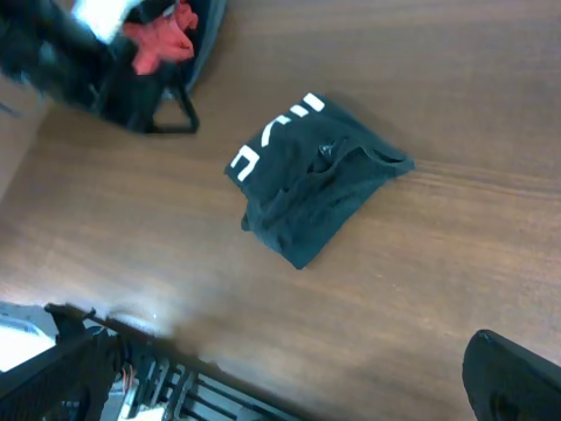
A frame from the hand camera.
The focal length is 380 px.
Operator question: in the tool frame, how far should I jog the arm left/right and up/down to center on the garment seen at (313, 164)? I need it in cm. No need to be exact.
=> 3 right; 9 down
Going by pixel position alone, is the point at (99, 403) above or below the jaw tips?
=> below
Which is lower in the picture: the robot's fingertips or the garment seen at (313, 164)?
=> the robot's fingertips
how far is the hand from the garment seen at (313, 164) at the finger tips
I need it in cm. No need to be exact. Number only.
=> 44
